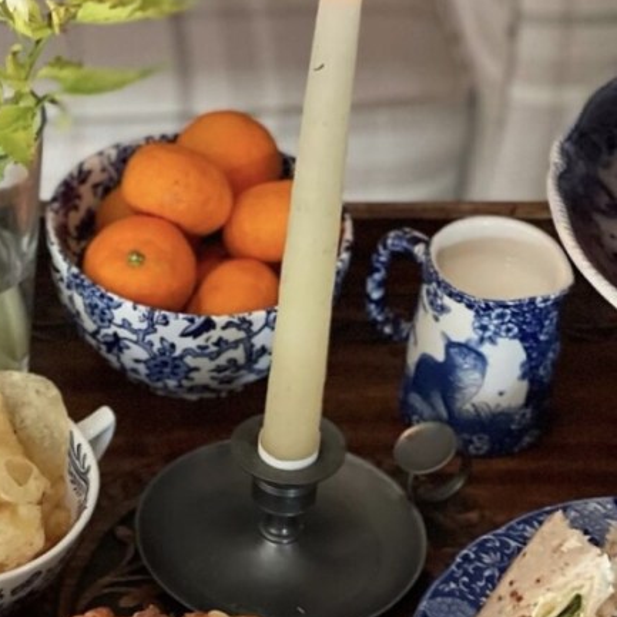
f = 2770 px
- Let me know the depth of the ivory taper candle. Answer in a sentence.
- Its depth is about 102.6 cm.
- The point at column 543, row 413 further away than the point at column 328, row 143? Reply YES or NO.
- YES
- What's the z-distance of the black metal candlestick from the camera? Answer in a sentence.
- I'd estimate 114.0 cm.
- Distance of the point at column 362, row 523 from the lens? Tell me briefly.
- Looks like 115.6 cm.
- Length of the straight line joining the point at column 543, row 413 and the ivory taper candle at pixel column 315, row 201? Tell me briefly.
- Looks like 23.1 cm.
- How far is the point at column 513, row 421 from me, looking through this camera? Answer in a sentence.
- It's roughly 119.8 cm from the lens.
